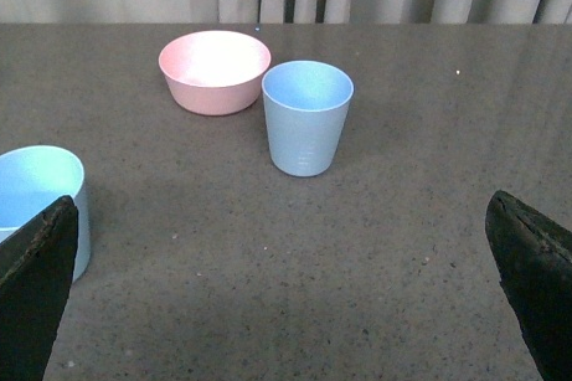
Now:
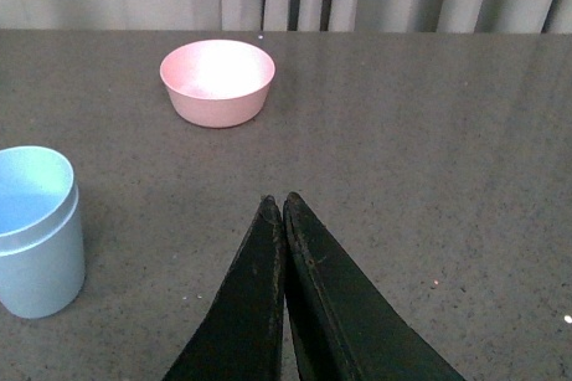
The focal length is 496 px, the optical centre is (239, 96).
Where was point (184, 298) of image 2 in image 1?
[183, 275]
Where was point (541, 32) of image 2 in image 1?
[533, 23]
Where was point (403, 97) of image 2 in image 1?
[397, 86]
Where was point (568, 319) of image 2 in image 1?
hidden
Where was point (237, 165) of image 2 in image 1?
[235, 151]
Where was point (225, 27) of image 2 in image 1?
[222, 20]
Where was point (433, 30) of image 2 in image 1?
[427, 21]
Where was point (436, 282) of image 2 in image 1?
[427, 258]
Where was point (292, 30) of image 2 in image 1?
[288, 22]
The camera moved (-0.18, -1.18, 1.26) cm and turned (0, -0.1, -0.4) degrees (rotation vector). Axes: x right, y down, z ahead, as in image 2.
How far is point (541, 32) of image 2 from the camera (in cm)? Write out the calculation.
Same point in image 1: (533, 23)
Lens distortion: small
Corrected for the turn = (533, 23) rotated by (0, 0.1, 0.4) degrees = (535, 25)
Parallax in y = 25 - 32 = -7 px, too small to triangulate
Estimated depth ≈ 70.6 cm
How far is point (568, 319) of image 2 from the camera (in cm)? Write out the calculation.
Same point in image 1: hidden, so can't triangulate
Estimated depth ≈ 32.5 cm
